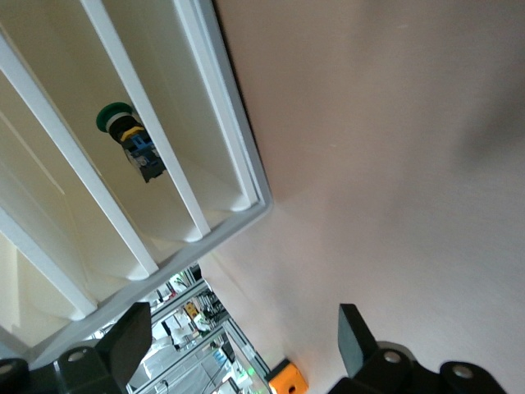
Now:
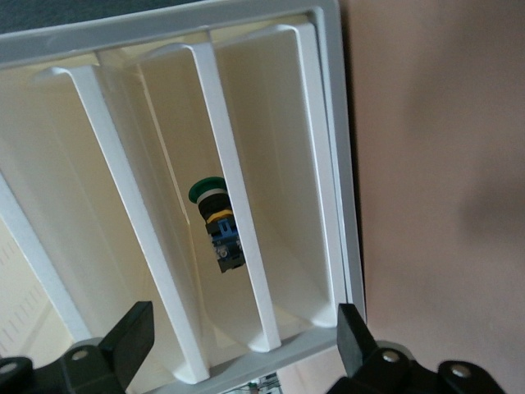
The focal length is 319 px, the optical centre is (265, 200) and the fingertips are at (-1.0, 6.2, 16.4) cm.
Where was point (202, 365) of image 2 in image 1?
[151, 262]
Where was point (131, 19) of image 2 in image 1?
out of view
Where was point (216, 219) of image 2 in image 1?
[128, 136]
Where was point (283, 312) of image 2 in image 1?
[207, 210]
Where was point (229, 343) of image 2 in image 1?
[167, 245]
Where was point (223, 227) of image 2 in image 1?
[137, 142]
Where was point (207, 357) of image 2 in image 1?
[153, 257]
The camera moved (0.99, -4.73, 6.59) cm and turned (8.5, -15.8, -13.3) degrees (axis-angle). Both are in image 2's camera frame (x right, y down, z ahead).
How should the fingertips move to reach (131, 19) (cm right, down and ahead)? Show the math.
In image 1: out of view, so can't triangulate
Depth by eye ≈ 16.4 cm
Right of the camera = (x - centre x) × depth / focal length = (131 - 265) × 16.4 / 319 = -6.9 cm
Down from the camera = (y - centre y) × depth / focal length = (19 - 200) × 16.4 / 319 = -9.3 cm
Offset = (right, down, depth) - fingertips = (-6.9, -9.3, 16.4) - (-1.0, 6.2, 16.4) = (-5.9, -15.5, 0.0) cm
Between the fingers? no
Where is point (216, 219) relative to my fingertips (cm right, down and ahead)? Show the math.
In image 1: (128, 136)
Lens distortion: small
With the camera's turn undone = (128, 136) rotated by (-8.5, 15.8, 13.3) degrees = (236, 169)
Shift in y = 169 - 219 = -50 px
Pixels from centre = 169 - 200 = -31 px
Depth = (focal length × move down - pixels from centre × move ahead) / shift = (319 × (-4.73) - (-31) × 6.59) / (-50) = (-1508.87 - (-204.29)) / (-50) = -1304.58 / (-50) = 26.1 cm
Right of the camera = (x - centre x) × depth / focal length = (216 - 265) × 26.1 / 319 = -4.0 cm
Down from the camera = (y - centre y) × depth / focal length = (219 - 200) × 26.1 / 319 = 1.6 cm
Offset = (right, down, depth) - fingertips = (-4.0, 1.6, 26.1) - (-1.0, 6.2, 16.4) = (-3.0, -4.6, 9.7) cm
Between the fingers? no
